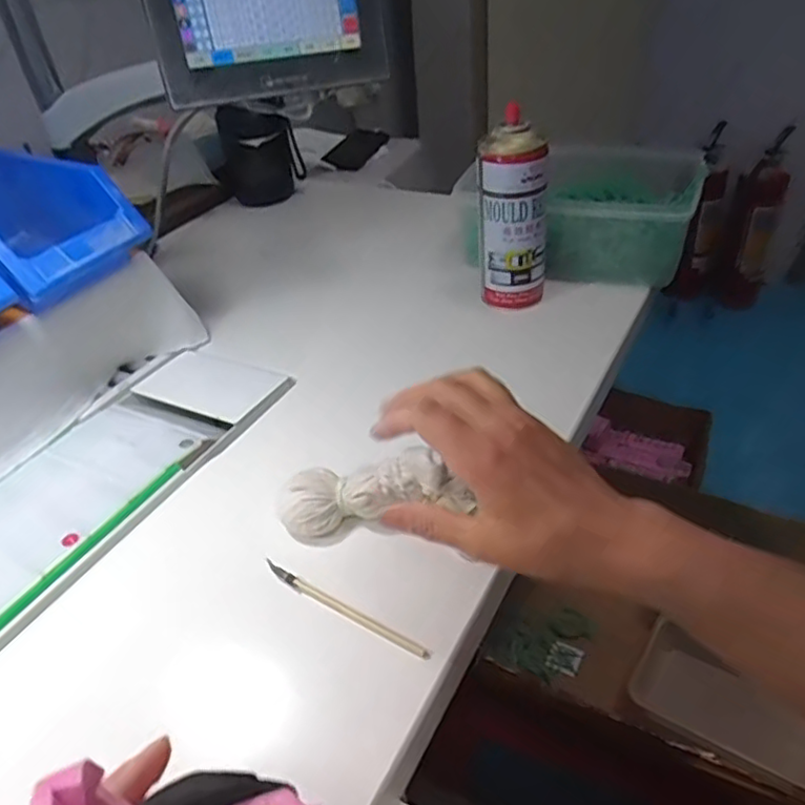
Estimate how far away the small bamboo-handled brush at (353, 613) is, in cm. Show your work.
Opposite edges: (268, 568), (429, 658)
Physical size across the view ≈ 11.5 cm
Size in the image = √((429 − 268)² + (658 − 568)²) = 184 px
Focal length ≈ 670 px
Depth = focal length × physical size / size in the image = 670 × 11.5 / 184 = 41.9 cm
